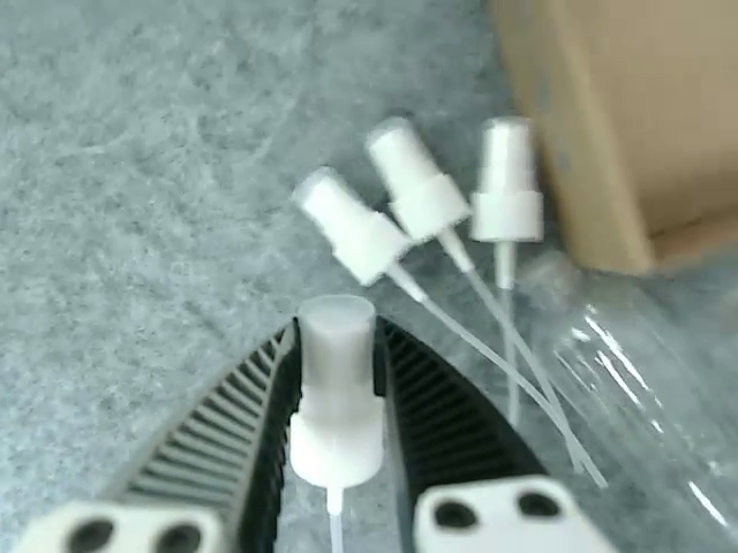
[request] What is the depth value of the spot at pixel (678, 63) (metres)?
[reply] 0.194 metres from the camera.
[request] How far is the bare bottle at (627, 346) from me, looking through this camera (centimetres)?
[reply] Somewhere near 19.3 centimetres.
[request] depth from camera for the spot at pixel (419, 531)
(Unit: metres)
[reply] About 0.073 metres.
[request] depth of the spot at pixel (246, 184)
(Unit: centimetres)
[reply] I'd say 19.9 centimetres.
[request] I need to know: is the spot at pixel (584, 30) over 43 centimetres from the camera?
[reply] No.
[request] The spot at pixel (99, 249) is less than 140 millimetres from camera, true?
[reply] No.
